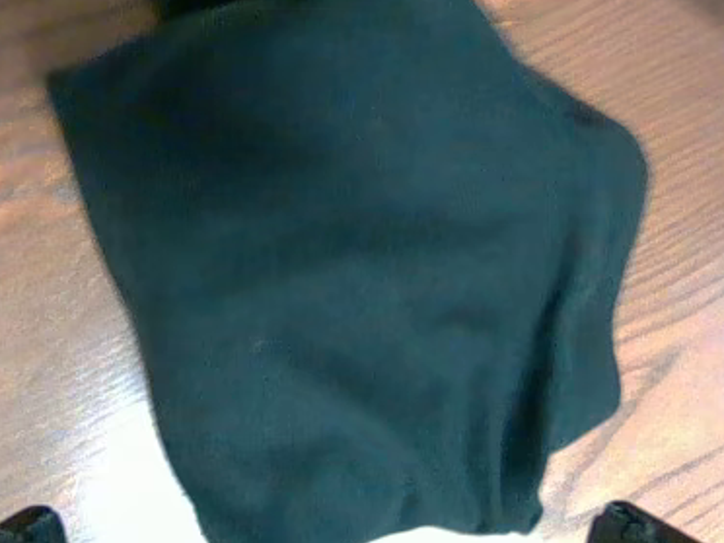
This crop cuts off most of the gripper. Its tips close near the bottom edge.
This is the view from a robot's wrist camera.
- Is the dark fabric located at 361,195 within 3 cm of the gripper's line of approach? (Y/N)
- Y.
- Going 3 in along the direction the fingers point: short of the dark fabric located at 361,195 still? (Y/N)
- Y.
